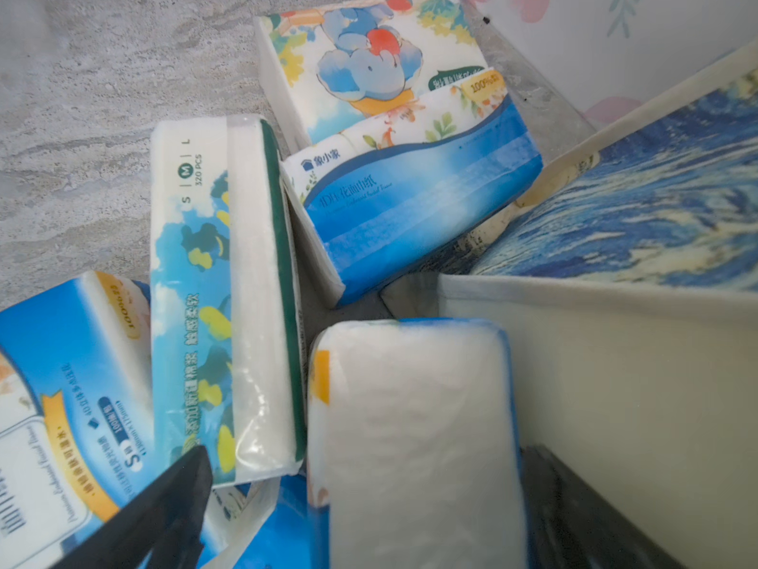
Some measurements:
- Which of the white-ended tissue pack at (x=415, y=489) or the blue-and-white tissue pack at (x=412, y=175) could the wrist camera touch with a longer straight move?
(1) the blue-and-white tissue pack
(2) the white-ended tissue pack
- (1)
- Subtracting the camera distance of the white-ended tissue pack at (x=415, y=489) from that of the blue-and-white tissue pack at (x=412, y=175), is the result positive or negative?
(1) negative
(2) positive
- (2)
